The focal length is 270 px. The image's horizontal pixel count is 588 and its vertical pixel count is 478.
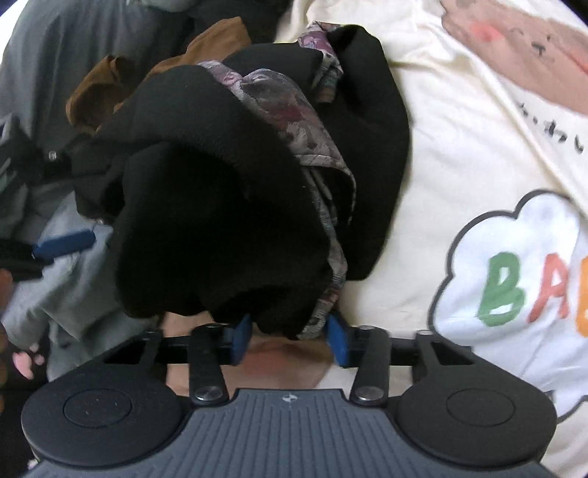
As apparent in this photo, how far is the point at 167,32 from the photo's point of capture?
1.036 ft

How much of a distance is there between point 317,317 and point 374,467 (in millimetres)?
109

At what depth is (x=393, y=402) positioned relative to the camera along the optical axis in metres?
0.054

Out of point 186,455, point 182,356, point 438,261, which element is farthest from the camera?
point 438,261

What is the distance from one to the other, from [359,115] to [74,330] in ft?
1.112

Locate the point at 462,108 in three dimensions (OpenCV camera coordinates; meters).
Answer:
(0.127, -0.105, 0.158)

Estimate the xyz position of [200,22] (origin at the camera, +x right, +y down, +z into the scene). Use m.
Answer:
(-0.150, -0.356, 0.304)

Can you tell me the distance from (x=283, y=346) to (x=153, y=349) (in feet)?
0.385

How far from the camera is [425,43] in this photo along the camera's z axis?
18.5 centimetres

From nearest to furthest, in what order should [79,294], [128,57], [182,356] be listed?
1. [182,356]
2. [79,294]
3. [128,57]

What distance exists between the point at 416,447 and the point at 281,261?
4.26 inches

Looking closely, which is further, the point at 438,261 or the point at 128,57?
the point at 128,57

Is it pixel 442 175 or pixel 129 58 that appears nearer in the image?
pixel 442 175

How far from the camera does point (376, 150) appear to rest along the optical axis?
0.161 m

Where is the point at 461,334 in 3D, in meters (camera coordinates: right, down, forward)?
(0.091, 0.048, 0.123)

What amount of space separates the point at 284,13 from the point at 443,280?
36.0 centimetres

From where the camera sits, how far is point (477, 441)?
34 mm

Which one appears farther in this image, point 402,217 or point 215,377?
point 402,217

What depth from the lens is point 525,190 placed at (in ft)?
0.399

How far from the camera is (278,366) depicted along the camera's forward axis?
174 millimetres

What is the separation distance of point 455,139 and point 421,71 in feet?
0.279

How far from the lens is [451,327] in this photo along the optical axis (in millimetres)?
128

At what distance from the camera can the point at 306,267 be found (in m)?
0.136
